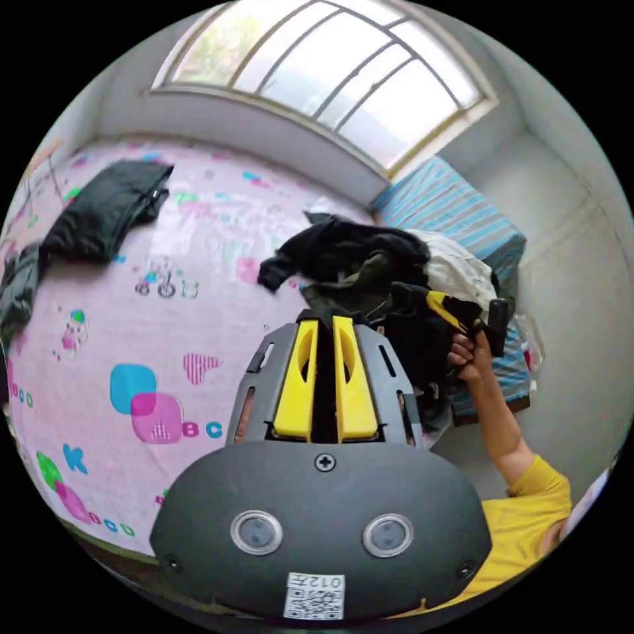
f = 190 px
The point at <419, 199> — depth, in cm? Answer in JSON. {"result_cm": 144.1}
distance camera the point at <402, 194>
Use cm. Answer in JSON. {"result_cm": 161.5}
Which is closest to the camera between the point at <287, 209> and the point at <181, 358>? Answer in JSON. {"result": "point at <181, 358>"}
Which is more close to camera, the point at <409, 248> or the point at <162, 372>? Answer in JSON. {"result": "point at <162, 372>"}
Compute the depth of the point at <432, 286> in camera coordinates. Use cm. Answer in JSON. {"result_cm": 74.9}
distance from the point at <432, 286> to the point at <402, 194>, in cm? Answer in JSON. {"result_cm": 154.5}
How far is the point at <181, 358> located from the point at <162, 372>, in cm? Answer in JSON. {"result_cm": 6.8}
